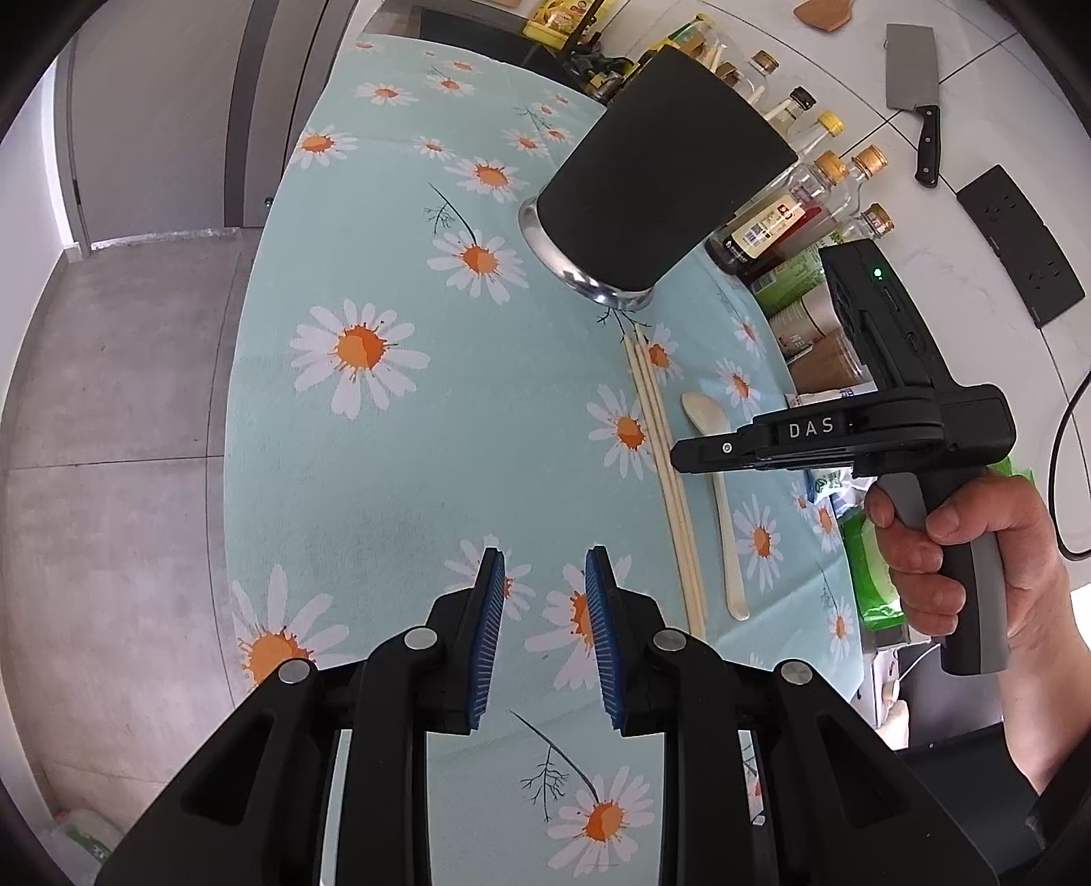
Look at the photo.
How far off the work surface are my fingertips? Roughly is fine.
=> The drop is 43 millimetres.
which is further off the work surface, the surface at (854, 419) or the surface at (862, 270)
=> The surface at (862, 270) is higher.
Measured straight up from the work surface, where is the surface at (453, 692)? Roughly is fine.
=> It's 78 millimetres up.
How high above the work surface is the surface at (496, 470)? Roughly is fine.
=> It's 0 millimetres up.
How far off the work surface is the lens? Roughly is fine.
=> The camera is at 159 millimetres.
